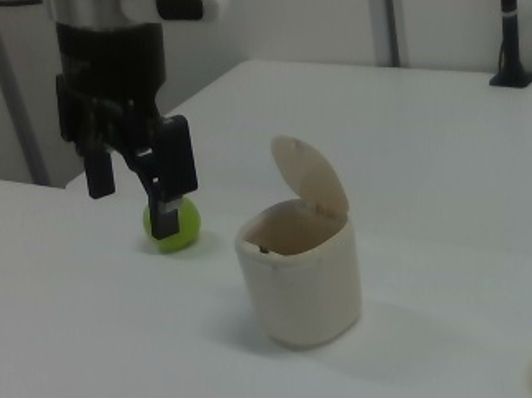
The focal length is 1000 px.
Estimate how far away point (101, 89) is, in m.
0.721
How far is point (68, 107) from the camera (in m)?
0.803
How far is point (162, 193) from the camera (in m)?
0.743
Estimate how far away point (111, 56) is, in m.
0.708
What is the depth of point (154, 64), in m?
0.732
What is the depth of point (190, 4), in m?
0.692
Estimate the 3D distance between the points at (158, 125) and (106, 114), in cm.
6.8
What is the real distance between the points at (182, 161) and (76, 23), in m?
0.120
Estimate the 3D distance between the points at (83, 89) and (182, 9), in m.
0.097
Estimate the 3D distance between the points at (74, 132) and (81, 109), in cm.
2.0
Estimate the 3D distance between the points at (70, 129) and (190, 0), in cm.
18.6
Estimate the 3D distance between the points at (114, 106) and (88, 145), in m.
0.063
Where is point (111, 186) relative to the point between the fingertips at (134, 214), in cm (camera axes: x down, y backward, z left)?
-2.6, -2.6, 2.6
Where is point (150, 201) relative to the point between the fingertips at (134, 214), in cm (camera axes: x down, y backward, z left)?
-0.6, 5.2, -2.5
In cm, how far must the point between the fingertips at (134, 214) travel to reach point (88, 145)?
6.6
